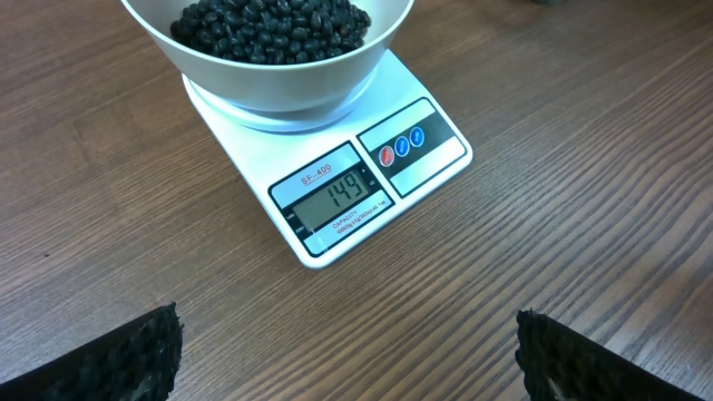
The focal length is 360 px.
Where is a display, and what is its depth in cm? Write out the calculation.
Pixel: (332, 199)
Endpoints: (300, 220), (362, 180)
Span in pixels = √((362 - 300)² + (220 - 180)²) = 74 px
True span ≈ 5.0 cm
Depth = focal length · true span / span in pixels = 360 · 5.0 / 74 = 24.3 cm
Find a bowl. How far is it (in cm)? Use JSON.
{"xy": [265, 88], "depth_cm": 18.6}
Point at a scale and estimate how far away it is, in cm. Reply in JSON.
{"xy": [340, 163], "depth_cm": 24.8}
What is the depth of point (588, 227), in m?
0.28
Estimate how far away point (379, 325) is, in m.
0.23
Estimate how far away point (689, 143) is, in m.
0.32
